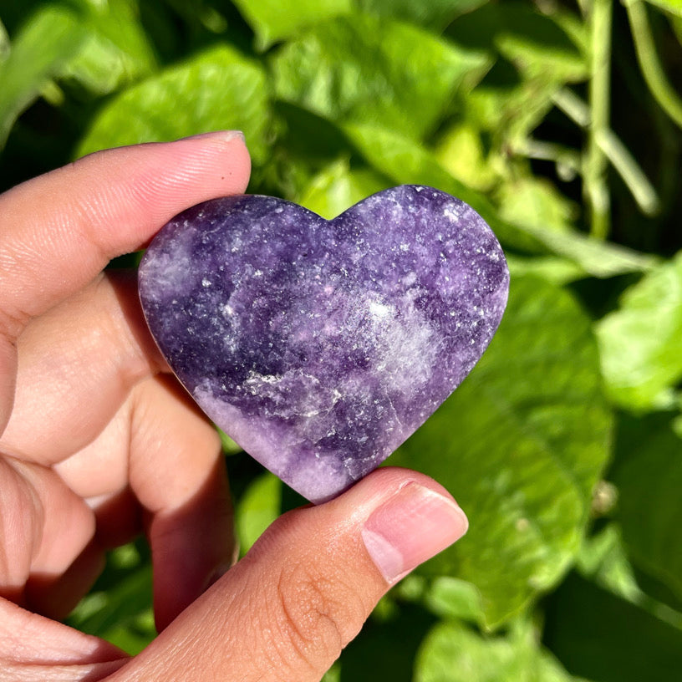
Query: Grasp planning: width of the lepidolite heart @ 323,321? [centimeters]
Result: 5.8cm
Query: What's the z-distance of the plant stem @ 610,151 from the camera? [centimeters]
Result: 30.7cm
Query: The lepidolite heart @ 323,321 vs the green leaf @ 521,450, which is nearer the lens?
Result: The lepidolite heart
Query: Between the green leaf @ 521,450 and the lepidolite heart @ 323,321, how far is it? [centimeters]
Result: 6.4cm
